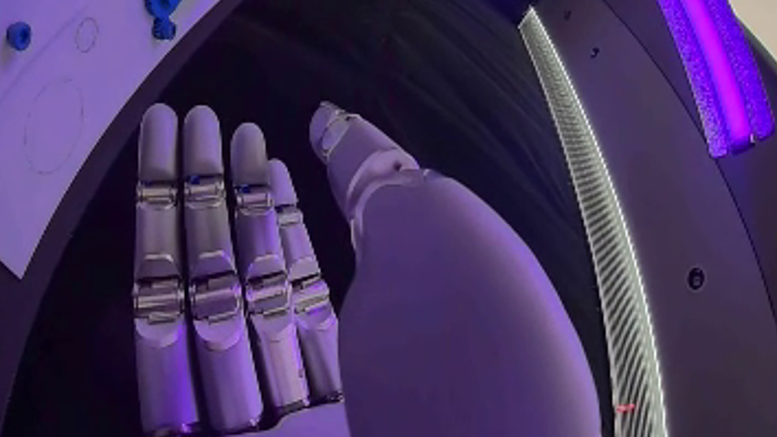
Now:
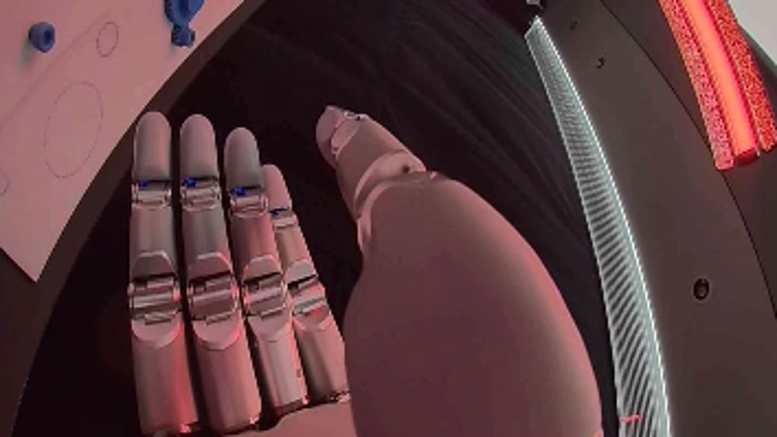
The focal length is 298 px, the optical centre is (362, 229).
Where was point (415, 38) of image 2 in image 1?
[407, 29]
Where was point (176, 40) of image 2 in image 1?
[157, 33]
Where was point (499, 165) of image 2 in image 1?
[492, 155]
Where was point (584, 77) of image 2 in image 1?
[578, 67]
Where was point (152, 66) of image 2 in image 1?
[133, 60]
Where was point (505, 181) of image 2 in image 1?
[498, 170]
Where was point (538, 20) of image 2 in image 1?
[532, 10]
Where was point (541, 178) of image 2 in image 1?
[534, 168]
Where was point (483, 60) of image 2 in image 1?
[476, 50]
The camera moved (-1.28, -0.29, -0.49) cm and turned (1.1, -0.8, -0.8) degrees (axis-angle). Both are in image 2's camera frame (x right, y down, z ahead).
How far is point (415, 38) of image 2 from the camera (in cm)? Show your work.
In image 1: (407, 29)
Lens distortion: too large to triangulate
Estimated depth: about 127.4 cm
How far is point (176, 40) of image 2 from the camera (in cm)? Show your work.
In image 1: (157, 33)
Lens distortion: too large to triangulate
Estimated depth: about 24.6 cm
